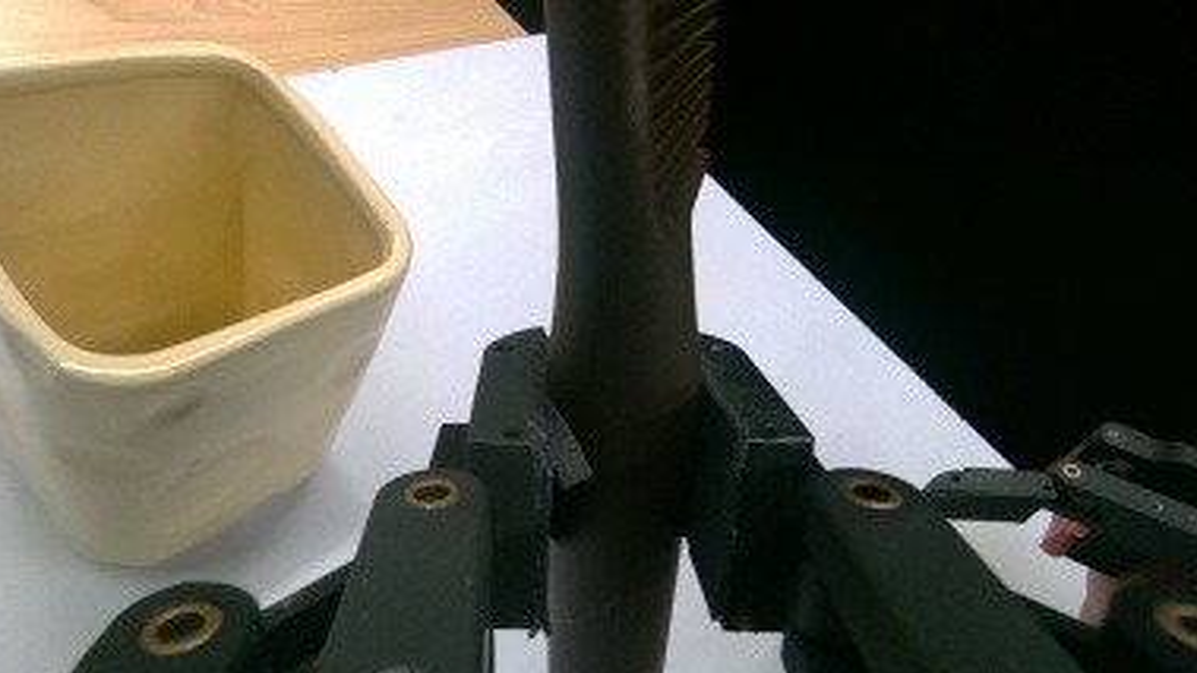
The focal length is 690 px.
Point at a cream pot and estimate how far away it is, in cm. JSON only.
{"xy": [153, 393], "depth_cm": 11.9}
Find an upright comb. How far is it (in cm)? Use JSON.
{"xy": [623, 238], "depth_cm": 8.0}
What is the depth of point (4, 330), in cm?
11.5
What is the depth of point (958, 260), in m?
0.863
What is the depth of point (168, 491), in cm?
15.5
